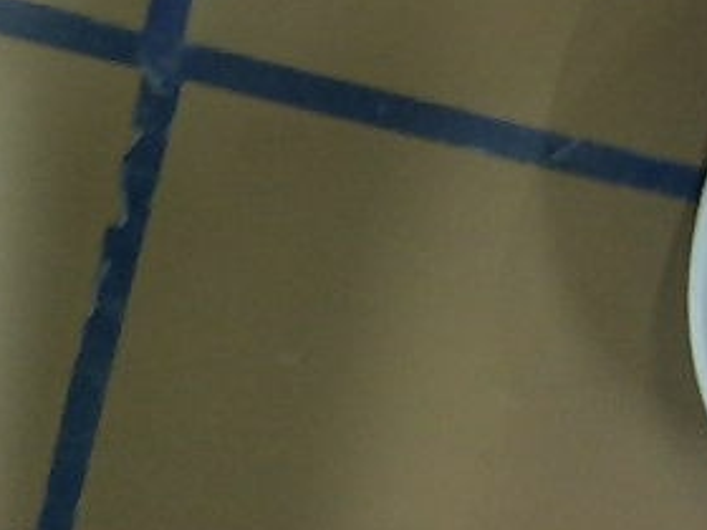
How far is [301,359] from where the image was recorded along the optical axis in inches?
13.94

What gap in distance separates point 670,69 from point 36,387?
0.21 metres

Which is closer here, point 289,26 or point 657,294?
point 289,26

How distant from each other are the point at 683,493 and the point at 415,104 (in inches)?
5.92

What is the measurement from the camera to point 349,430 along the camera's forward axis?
361mm

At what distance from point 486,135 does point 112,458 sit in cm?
14.8

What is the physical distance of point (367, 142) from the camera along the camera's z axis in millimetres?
342

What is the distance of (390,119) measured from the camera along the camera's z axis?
13.41 inches

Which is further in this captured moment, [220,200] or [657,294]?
[657,294]

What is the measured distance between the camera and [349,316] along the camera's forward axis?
1.158 feet

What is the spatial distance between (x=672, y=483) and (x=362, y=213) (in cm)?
13.1

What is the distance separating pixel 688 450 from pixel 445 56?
0.478 ft

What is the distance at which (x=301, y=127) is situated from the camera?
33.8cm

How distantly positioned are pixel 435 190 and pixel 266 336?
0.07 meters

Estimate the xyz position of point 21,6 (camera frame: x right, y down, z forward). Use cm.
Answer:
(-9.3, -7.2, 31.9)

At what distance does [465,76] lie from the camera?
13.36 inches

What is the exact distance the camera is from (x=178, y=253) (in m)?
0.34

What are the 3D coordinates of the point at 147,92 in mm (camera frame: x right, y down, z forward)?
(-59, -50, 331)

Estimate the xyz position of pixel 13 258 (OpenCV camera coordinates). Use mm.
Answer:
(-100, -2, 343)

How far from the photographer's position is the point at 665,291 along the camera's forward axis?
363 mm
